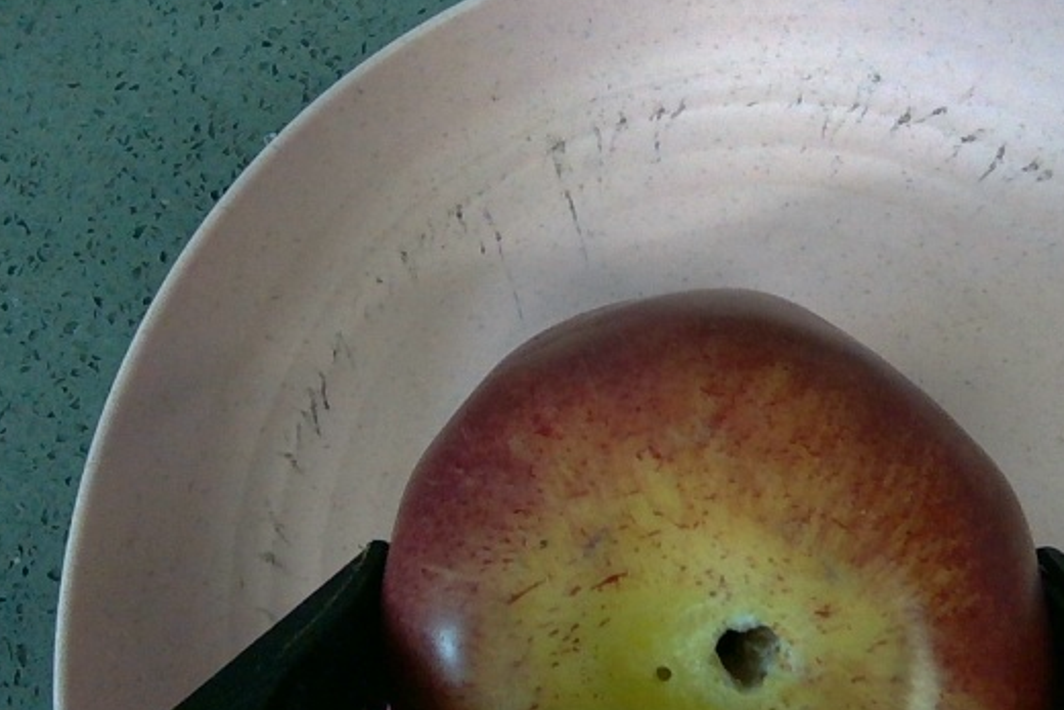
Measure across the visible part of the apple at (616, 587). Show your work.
True size ≈ 6.7 cm
Edge pixels: (383, 587), (1038, 587)
Apparent size = 1038 - 383 = 655 px
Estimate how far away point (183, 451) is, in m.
0.141
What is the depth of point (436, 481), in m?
0.086
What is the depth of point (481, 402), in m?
0.089
